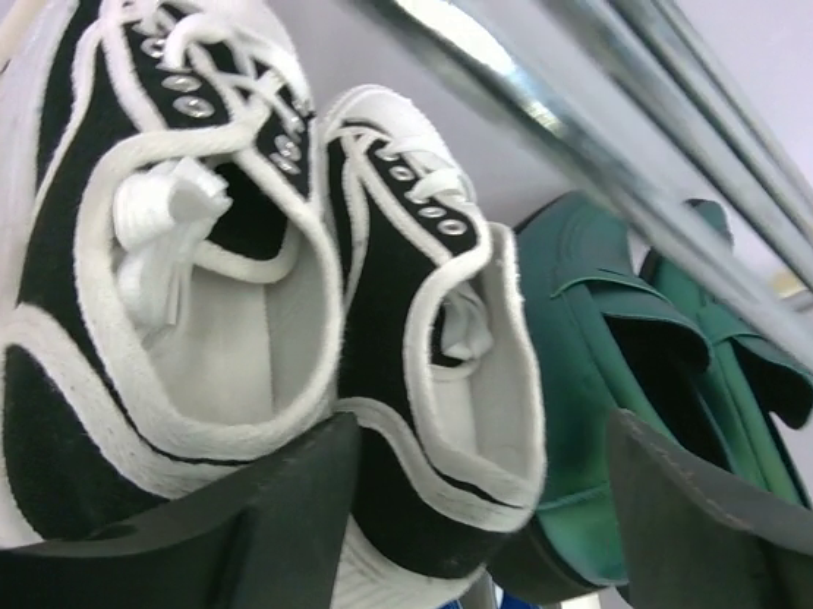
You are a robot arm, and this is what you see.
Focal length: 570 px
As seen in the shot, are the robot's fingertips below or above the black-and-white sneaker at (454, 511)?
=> above
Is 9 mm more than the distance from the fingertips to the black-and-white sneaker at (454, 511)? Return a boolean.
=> false
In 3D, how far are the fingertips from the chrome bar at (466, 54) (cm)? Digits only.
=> 10
